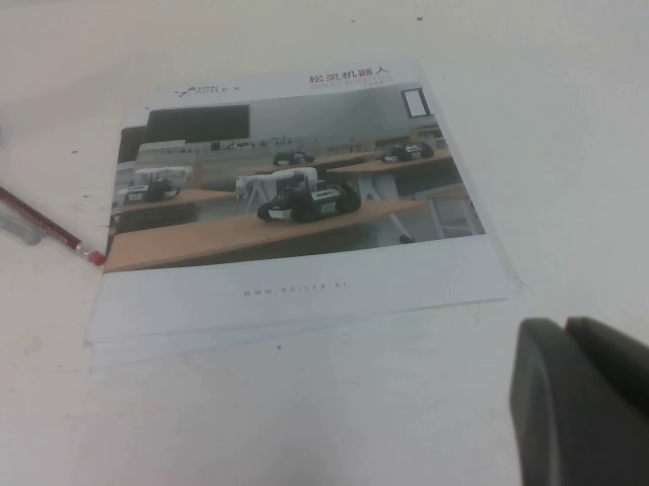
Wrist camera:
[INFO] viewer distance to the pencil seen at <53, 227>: 15.4 in
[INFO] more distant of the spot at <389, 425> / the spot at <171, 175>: The spot at <171, 175>
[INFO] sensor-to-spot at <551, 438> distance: 3.1 in
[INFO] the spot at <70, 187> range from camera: 16.9 in
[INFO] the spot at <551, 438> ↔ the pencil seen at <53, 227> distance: 14.6 in
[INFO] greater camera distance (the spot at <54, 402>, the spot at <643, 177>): The spot at <643, 177>
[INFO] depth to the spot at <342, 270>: 13.2 in
